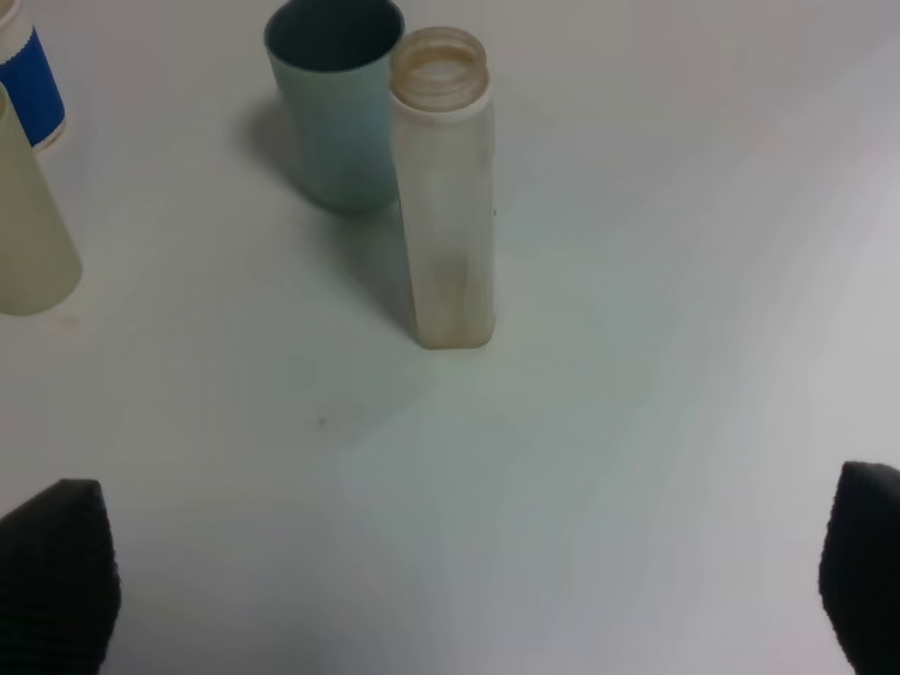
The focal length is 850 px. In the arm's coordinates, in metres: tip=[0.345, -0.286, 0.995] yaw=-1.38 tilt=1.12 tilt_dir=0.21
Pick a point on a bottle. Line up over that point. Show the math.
Bottle: at (450, 211)
Where the gripper would land: below the picture
Error right in the picture ≈ 0.000 m
Error up in the picture ≈ 0.206 m
Picture right, in the arm's axes = (cos(yaw), sin(yaw)) = (cos(-1.38), sin(-1.38)) = (0.190, -0.982)
Picture up, in the arm's axes = (-sin(yaw), cos(yaw)) = (0.982, 0.190)
Move = error right * picture right + error up * picture up = 0.000 * (0.190, -0.982) + 0.206 * (0.982, 0.190) = (0.202, 0.039) m
Goal = tip + move = (0.345, -0.286) + (0.202, 0.039) = (0.547, -0.247) m
Length of the move = sqrt(0.202^2 + 0.039^2) = 0.206 m
Lined up to begin with (within 0.02 m)? 0.206 >= 0.02, so no
